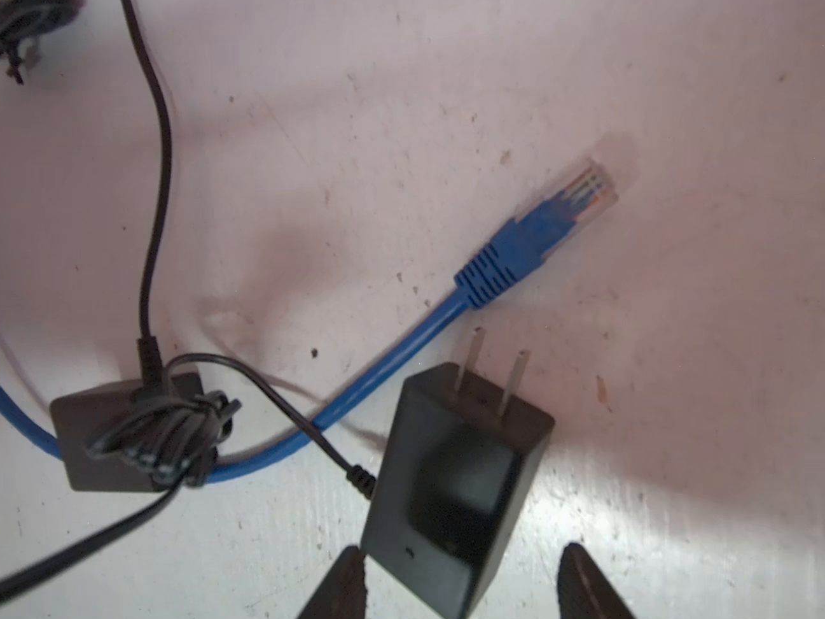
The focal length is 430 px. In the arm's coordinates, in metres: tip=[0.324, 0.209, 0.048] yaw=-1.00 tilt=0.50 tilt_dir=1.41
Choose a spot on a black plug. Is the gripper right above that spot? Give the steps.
Black plug: pixel (468, 435)
Where the gripper would land: (460, 548)
Offset right in the picture ≈ 0.002 m
Offset up in the picture ≈ 0.025 m
Picture right, in the arm's axes = (cos(yaw), sin(yaw)) = (cos(-1.00), sin(-1.00)) = (0.540, -0.841)
Picture up, in the arm's axes = (-sin(yaw), cos(yaw)) = (0.841, 0.540)
Move = offset right × picture right + offset up × picture up = 0.002 × (0.540, -0.841) + 0.025 × (0.841, 0.540) = (0.022, 0.012) m
Goal = tip + move = (0.324, 0.209) + (0.022, 0.012) = (0.346, 0.221) m
Distance to move = √(0.022² + 0.012²) = 0.025 m
Lined up (within 0.02 m)? 0.025 ≥ 0.02, so no
